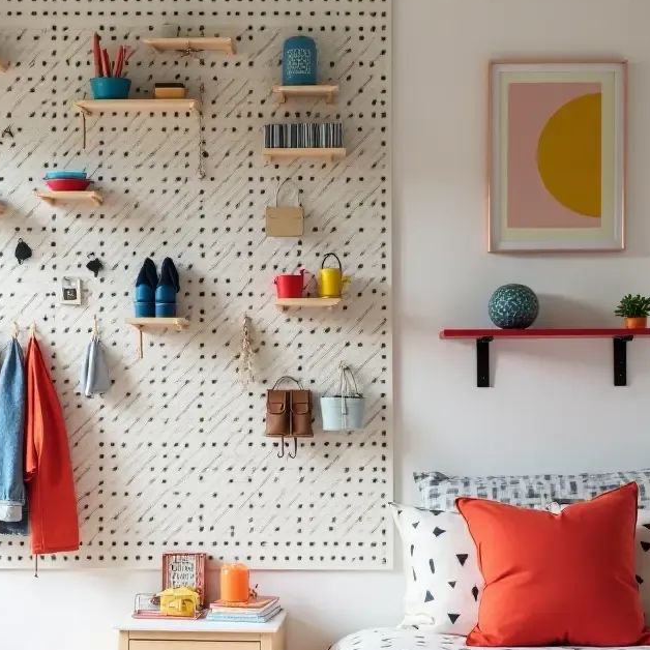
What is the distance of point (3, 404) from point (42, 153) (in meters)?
0.79

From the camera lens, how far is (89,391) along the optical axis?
3430mm

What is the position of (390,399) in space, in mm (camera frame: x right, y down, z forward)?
(202, 229, 3535)

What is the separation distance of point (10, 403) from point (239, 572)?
0.86 meters

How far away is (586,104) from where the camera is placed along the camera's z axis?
11.8 ft

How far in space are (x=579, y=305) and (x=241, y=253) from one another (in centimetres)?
105

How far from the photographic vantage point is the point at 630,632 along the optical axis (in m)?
2.93

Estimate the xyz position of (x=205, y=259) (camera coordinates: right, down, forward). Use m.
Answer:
(-0.37, -0.20, 3.55)

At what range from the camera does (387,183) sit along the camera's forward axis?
3.57 meters

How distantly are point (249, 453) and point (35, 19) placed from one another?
4.92 feet

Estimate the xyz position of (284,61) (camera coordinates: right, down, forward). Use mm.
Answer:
(-124, -787, 3485)

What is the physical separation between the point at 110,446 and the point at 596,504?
1468 millimetres

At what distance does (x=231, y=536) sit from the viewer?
3.51m

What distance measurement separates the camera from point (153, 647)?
125 inches

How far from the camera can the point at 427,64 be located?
11.8 ft

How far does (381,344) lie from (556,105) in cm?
90

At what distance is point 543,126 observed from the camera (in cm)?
358

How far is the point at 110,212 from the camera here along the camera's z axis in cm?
355
